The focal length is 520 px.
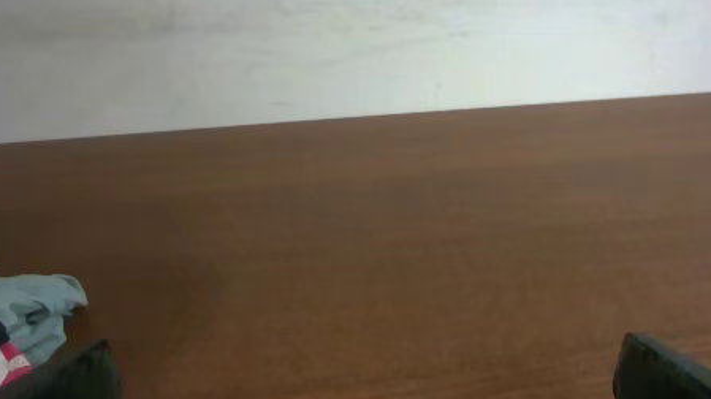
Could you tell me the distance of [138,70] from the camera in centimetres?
58.4

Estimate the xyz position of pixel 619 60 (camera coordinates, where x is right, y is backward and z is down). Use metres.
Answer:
(0.322, -0.607, -0.168)

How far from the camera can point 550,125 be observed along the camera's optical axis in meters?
0.575

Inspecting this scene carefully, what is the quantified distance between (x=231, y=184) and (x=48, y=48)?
0.274 m

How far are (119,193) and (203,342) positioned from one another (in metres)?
0.233

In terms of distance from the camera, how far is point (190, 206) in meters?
0.472

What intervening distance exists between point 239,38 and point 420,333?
39.8 centimetres

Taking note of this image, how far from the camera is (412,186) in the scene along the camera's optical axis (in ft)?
1.575

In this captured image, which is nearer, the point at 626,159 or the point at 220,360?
the point at 220,360

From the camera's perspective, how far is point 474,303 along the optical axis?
347 millimetres

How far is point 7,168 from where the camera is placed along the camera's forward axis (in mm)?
560

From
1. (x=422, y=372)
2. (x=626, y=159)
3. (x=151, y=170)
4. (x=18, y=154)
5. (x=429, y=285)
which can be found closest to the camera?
(x=422, y=372)

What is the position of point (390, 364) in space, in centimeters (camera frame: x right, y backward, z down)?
(2.1, -30.9, 9.8)

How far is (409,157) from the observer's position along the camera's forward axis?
0.530 m

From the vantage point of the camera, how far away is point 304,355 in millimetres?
319

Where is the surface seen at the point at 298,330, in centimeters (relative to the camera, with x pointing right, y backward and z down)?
(-3.7, -33.7, 8.4)

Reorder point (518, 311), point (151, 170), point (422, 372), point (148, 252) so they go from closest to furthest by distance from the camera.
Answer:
point (422, 372) < point (518, 311) < point (148, 252) < point (151, 170)

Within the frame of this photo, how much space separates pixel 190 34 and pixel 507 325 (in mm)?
451

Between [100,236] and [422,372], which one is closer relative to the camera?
[422,372]

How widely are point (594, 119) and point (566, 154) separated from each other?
10.1cm

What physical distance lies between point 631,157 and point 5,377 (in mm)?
525

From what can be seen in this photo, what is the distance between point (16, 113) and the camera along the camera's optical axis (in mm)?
602

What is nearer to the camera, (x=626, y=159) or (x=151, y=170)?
(x=626, y=159)
